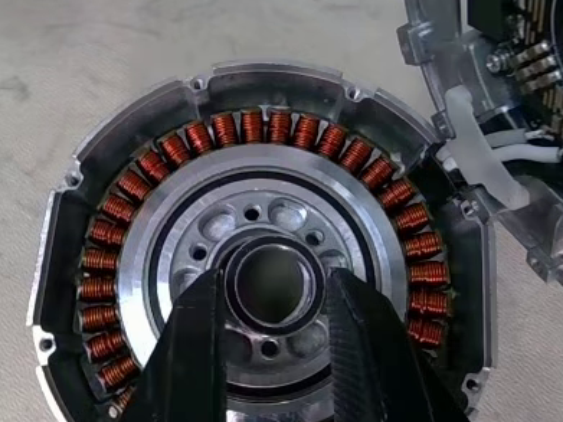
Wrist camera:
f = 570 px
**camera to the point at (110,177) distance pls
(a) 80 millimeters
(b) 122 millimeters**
(b) 122 millimeters

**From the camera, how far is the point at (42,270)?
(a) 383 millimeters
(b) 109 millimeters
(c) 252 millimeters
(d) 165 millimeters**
(b) 109 millimeters

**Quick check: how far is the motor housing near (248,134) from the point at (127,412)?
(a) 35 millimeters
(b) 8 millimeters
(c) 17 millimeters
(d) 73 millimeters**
(d) 73 millimeters

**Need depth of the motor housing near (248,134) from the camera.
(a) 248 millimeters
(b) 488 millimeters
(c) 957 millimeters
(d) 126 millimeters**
(d) 126 millimeters

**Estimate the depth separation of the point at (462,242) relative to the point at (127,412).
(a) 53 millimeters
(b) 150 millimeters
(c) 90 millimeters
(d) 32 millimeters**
(a) 53 millimeters

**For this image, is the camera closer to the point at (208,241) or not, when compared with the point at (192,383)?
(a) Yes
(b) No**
(b) No

